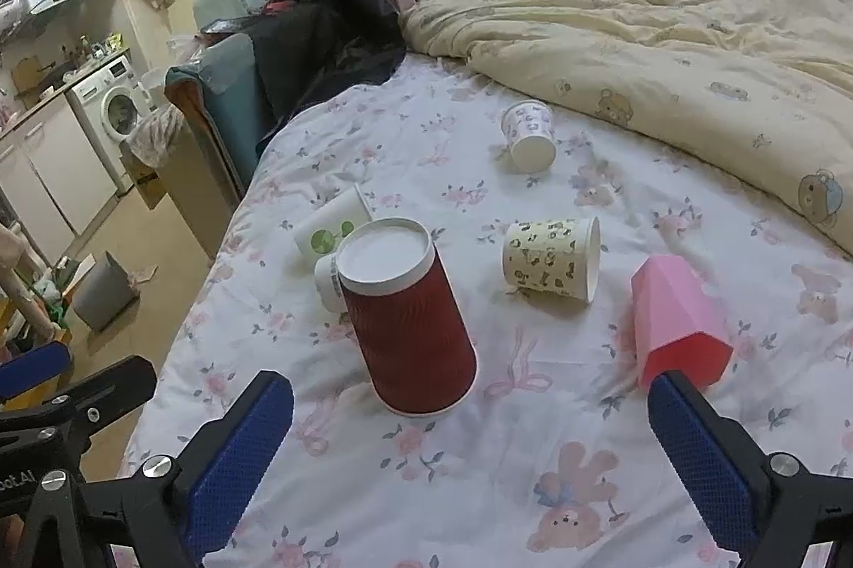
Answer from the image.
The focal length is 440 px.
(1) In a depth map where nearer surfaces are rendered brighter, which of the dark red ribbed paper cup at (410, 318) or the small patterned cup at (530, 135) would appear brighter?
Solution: The dark red ribbed paper cup.
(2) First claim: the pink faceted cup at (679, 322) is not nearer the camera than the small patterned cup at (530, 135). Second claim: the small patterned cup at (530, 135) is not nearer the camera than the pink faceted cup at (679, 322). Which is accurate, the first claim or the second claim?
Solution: The second claim.
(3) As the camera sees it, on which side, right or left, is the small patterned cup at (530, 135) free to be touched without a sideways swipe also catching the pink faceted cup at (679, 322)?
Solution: Left.
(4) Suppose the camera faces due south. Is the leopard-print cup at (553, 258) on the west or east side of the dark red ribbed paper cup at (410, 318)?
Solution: West.
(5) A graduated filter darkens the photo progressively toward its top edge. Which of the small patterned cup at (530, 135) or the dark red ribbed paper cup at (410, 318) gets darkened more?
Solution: The small patterned cup.
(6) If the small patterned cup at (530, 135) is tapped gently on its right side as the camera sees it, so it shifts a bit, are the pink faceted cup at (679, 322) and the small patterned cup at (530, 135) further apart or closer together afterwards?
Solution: Further apart.
